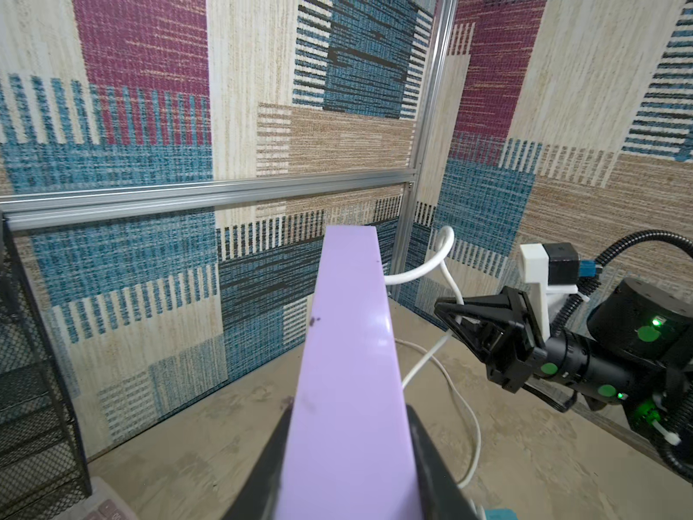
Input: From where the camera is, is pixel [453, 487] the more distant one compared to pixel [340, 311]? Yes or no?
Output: no
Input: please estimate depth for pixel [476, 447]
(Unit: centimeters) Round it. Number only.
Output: 54
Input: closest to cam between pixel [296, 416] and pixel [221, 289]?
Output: pixel [296, 416]
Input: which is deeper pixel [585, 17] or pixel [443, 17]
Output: pixel [443, 17]
